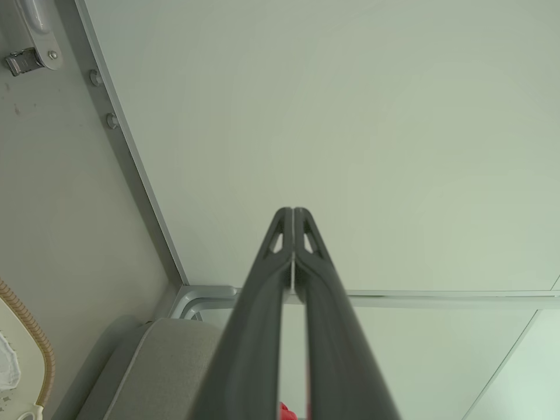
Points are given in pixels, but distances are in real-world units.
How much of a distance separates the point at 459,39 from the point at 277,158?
41.3 centimetres

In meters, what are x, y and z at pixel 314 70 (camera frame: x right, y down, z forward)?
(0.067, -0.272, 0.540)

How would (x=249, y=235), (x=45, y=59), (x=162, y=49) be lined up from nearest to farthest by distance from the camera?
(x=45, y=59), (x=162, y=49), (x=249, y=235)

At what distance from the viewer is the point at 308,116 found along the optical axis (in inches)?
23.33

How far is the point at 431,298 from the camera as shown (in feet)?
2.746

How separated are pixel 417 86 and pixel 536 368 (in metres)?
1.105

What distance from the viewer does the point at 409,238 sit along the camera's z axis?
0.736m

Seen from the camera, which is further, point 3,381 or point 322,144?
point 322,144

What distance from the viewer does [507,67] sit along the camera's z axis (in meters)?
0.482

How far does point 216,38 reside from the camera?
20.76 inches

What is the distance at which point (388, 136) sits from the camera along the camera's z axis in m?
0.592

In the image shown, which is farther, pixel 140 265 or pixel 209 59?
pixel 140 265

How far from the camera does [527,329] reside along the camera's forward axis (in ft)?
2.754

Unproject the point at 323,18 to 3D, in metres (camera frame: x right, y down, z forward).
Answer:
(0.078, -0.344, 0.488)

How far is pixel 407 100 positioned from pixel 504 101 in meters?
0.181

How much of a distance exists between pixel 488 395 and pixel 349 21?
1403 millimetres

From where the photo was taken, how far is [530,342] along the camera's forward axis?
0.867m

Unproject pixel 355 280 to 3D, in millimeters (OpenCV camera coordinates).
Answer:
(229, 213, 853)

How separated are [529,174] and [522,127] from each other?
0.116 meters

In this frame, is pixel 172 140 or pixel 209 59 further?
pixel 172 140

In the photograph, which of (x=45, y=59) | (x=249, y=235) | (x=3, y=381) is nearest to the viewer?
(x=3, y=381)

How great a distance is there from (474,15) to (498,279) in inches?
26.76

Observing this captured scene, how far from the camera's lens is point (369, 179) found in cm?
65.7
